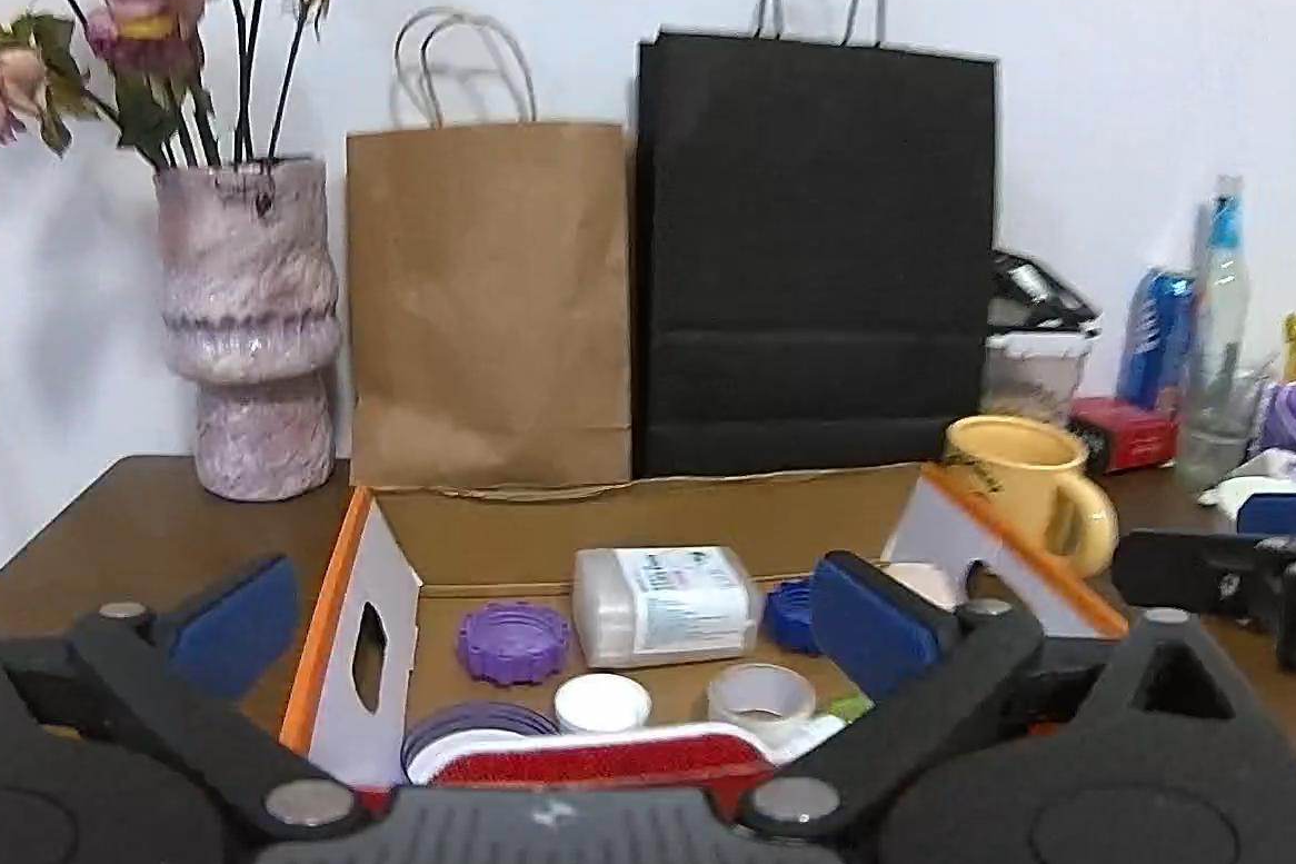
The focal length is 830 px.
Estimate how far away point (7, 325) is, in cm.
64.7
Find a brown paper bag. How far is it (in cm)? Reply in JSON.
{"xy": [489, 304], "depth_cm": 58.3}
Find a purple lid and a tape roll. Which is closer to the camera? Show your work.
Purple lid: pixel (512, 641), depth ≈ 37.8 cm
Tape roll: pixel (761, 694), depth ≈ 33.2 cm
Comparison: 33.2 < 37.8
Closer to the camera: tape roll
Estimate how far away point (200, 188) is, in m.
0.499
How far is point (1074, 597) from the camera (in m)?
0.310
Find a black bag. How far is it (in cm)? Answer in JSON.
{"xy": [817, 259], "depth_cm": 53.7}
